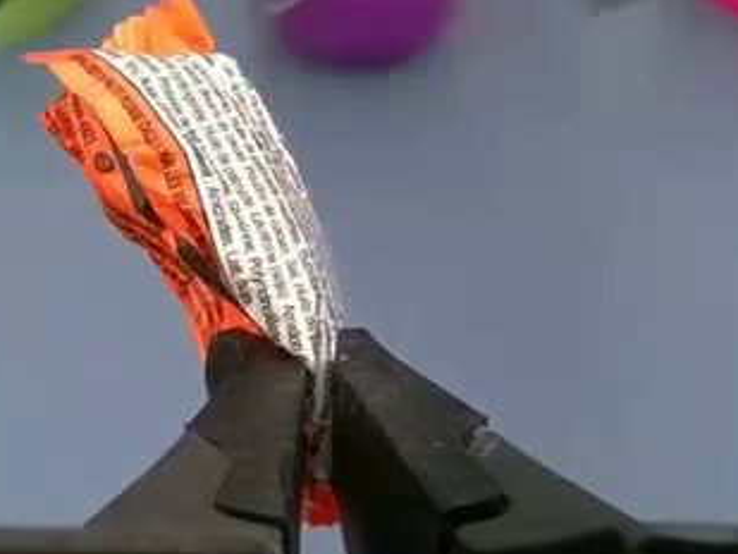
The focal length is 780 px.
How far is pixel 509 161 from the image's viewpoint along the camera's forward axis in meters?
0.410

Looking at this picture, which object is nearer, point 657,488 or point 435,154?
point 657,488

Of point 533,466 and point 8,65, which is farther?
point 8,65

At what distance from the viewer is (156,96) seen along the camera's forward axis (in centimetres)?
10.8

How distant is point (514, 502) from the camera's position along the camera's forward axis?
65mm

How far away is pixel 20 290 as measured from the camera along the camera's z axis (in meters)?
0.342

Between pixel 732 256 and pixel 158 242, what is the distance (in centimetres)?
33.2

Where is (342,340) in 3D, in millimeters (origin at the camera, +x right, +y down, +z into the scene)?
(-4, 8, 102)

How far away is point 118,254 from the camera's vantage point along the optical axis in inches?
14.13

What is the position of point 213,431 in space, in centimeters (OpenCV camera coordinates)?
(-1.5, 1.5, 7.4)

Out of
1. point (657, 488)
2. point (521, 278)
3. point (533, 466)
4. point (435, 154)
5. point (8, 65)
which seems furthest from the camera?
point (8, 65)

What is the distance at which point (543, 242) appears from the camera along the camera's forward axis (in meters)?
0.378

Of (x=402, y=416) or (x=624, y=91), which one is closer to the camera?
(x=402, y=416)

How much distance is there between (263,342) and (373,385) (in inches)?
0.70

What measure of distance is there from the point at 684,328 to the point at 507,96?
16.0 centimetres

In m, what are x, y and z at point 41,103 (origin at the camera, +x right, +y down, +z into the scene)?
(-0.190, -0.101, 0.422)

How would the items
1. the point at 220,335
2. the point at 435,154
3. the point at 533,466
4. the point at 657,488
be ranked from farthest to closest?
the point at 435,154 → the point at 657,488 → the point at 220,335 → the point at 533,466

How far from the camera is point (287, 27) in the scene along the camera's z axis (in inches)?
16.89

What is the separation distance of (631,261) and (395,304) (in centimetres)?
11.0

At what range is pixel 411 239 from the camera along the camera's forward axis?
0.375 meters

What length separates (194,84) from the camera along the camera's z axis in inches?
4.36

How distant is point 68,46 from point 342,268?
24.3 cm

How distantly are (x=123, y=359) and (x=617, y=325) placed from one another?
0.212m
